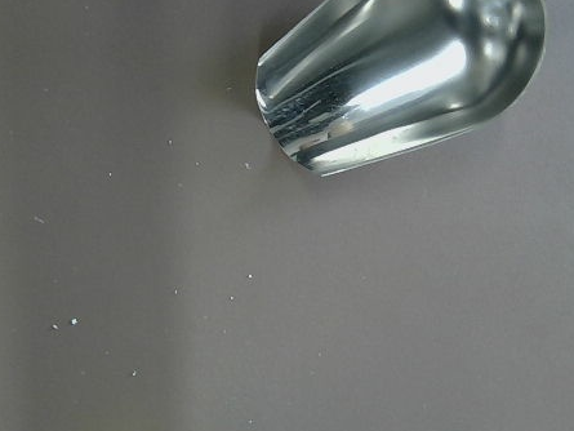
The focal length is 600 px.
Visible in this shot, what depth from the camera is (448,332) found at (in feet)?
1.15

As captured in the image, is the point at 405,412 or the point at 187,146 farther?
the point at 405,412

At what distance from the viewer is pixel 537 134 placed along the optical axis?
33.1cm

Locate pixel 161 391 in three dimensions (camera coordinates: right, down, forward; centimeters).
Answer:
(-7.2, 10.1, 35.1)

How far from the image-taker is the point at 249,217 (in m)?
0.34

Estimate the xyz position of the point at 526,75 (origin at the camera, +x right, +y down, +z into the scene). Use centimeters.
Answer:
(11.9, -6.9, 29.0)

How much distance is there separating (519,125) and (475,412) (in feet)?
0.56

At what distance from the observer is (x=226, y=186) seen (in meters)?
0.33

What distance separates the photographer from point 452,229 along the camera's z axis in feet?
1.11

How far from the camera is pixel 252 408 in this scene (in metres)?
0.35

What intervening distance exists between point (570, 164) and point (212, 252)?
8.22 inches

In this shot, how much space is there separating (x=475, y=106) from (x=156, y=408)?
24.5 centimetres

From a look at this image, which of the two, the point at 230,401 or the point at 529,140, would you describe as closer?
the point at 529,140

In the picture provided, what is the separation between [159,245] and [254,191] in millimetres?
61

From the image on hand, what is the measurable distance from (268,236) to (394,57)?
11.9 centimetres

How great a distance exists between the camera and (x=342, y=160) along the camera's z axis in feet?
1.04

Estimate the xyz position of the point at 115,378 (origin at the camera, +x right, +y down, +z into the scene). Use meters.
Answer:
(-0.098, 0.093, 0.349)

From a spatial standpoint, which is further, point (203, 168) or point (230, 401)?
point (230, 401)

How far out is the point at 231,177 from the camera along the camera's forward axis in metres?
0.33

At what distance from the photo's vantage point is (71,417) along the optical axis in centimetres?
35.3

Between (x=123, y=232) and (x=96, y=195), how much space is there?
0.083 ft
